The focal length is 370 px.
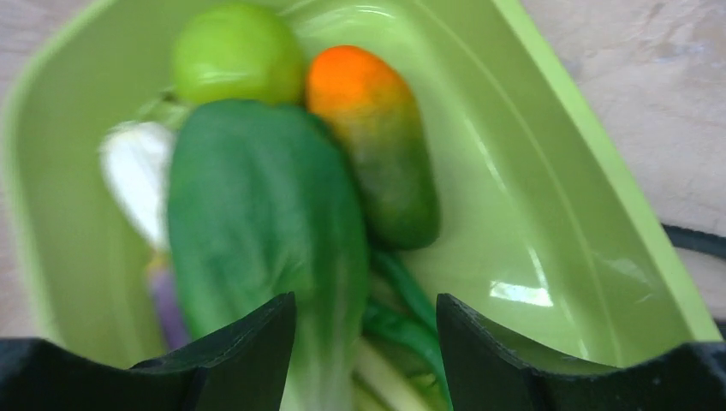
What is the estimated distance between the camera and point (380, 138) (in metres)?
0.193

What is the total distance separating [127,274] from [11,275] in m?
0.152

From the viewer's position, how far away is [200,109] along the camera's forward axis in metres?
0.160

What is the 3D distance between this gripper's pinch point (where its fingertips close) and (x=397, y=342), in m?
0.077

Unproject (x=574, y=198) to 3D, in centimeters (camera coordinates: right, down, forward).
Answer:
(9.8, -0.6, 17.6)

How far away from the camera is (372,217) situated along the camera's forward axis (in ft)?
0.641

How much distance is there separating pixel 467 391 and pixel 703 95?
0.230m

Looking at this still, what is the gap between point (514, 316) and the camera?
215 millimetres

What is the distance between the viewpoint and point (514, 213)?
0.219 meters

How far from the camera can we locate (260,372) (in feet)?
0.314

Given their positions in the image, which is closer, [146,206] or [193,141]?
[193,141]

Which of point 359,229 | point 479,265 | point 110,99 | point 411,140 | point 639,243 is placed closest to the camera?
point 639,243

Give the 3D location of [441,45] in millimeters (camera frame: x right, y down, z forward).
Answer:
(44, -101, 227)

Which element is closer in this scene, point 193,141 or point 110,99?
point 193,141

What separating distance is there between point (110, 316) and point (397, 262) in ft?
0.579

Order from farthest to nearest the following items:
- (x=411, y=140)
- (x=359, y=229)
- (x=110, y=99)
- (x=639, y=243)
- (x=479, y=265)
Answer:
(x=110, y=99)
(x=479, y=265)
(x=411, y=140)
(x=359, y=229)
(x=639, y=243)

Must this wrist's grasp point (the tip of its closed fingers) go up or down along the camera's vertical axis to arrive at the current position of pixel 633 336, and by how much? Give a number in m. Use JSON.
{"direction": "down", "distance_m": 0.021}

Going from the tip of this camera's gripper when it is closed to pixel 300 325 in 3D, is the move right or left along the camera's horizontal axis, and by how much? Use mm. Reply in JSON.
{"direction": "left", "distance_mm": 27}

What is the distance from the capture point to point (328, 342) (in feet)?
0.534

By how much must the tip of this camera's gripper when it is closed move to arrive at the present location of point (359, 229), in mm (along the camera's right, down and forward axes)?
(-3, -27, 32)

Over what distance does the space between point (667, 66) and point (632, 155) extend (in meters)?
0.057

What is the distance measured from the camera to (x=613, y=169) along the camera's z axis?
145 mm

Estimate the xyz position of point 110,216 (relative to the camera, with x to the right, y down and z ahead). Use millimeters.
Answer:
(-174, 4, 246)

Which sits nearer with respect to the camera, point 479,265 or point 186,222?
point 186,222

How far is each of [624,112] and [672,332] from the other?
13.5 cm

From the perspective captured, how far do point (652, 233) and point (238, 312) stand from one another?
0.546 ft

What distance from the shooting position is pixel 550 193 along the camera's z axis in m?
0.194
